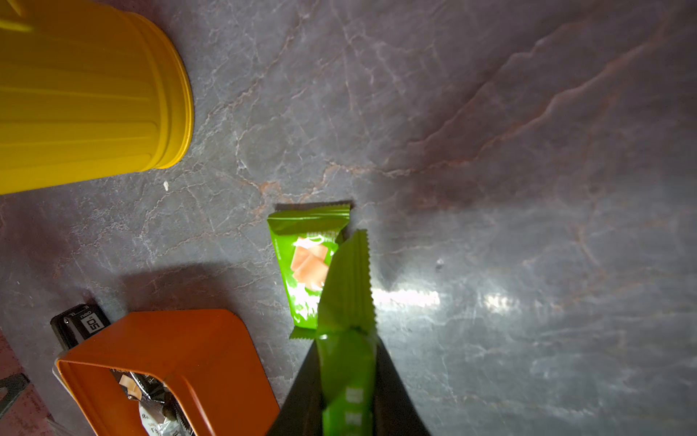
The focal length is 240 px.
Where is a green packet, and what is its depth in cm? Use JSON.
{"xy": [337, 365], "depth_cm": 6.5}
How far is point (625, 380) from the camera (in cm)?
11.5
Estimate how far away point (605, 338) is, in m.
0.11
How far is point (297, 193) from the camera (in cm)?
15.0
